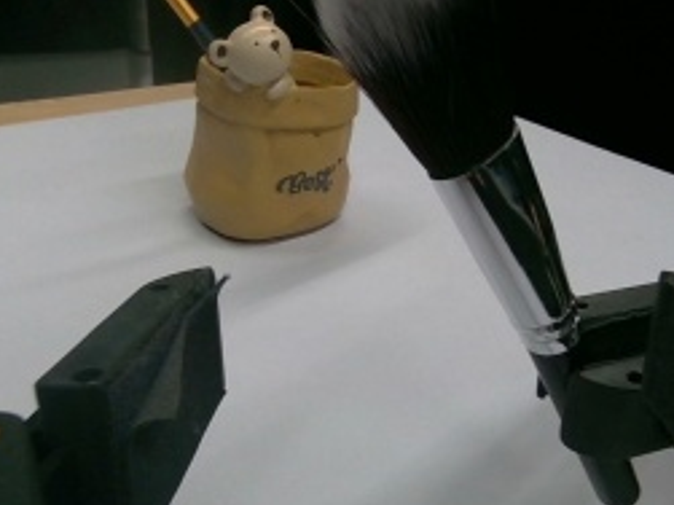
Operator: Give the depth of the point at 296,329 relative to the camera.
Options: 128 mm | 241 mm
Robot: 241 mm
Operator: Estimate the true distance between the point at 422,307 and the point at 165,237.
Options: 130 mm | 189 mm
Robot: 130 mm
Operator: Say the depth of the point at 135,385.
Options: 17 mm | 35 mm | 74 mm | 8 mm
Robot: 74 mm
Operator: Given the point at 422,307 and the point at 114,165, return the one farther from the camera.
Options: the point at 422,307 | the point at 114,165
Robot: the point at 114,165
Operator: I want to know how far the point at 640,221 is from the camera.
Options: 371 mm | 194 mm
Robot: 371 mm
